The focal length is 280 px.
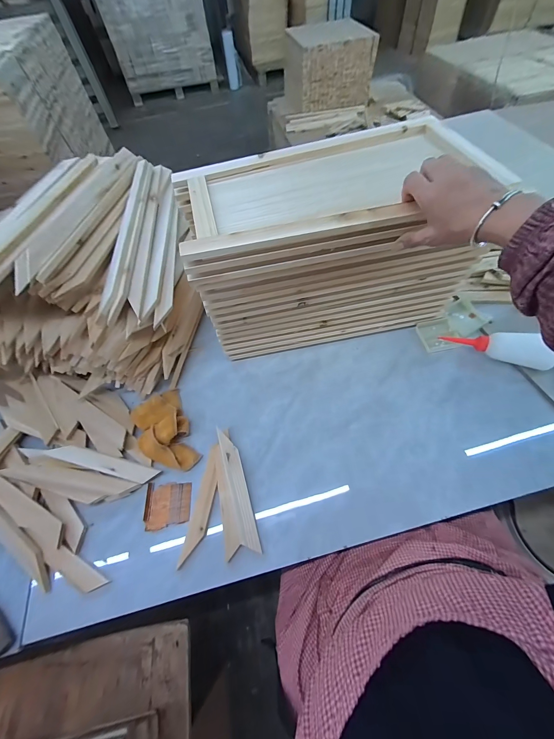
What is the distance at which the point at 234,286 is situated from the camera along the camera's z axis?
1.370 feet

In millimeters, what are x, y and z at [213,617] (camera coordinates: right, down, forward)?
(-199, 773, 876)

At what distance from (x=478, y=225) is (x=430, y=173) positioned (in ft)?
0.304

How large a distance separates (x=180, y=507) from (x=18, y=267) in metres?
0.442

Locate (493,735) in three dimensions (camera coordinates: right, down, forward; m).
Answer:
(0.128, 0.217, 0.166)

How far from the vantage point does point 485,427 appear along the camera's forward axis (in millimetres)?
494

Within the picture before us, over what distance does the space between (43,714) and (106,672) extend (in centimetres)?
11.2

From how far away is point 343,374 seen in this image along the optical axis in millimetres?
553

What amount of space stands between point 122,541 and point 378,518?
392 millimetres

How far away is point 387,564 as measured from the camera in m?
0.386

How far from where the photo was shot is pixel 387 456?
1.528ft

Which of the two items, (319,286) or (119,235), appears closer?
(319,286)

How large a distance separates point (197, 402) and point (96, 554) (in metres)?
0.271

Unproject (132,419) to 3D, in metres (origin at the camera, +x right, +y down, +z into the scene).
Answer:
(-0.267, 0.093, 0.521)

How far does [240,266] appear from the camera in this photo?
384 millimetres

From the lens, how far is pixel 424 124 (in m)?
0.468

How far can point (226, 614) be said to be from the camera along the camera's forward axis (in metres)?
0.890

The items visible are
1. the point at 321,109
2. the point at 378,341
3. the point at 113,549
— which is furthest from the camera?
the point at 321,109

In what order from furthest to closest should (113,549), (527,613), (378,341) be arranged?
(378,341), (113,549), (527,613)

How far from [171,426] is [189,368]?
145mm

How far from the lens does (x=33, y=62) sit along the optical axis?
1109mm

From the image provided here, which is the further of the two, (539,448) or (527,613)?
(539,448)

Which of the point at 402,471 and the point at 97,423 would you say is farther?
the point at 97,423
